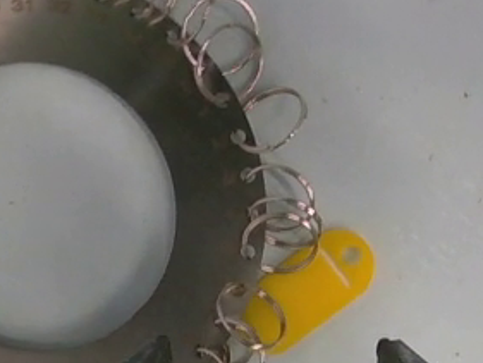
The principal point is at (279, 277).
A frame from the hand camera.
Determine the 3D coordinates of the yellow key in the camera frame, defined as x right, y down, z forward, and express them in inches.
0.4, 0.2, 8.1

